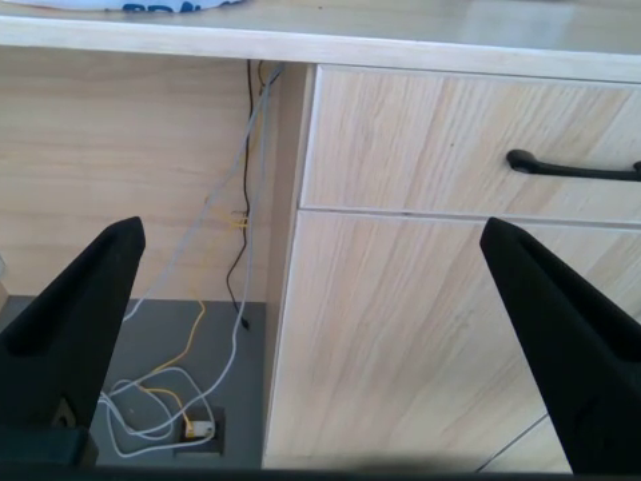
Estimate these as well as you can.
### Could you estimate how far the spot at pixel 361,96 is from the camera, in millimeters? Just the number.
305

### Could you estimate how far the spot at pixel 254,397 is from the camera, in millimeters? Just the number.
999

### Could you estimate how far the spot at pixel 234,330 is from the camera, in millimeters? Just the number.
1086

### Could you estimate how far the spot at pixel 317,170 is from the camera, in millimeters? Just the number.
345

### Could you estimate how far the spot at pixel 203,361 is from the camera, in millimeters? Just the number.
1030

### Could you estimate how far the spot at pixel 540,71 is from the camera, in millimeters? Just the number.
309

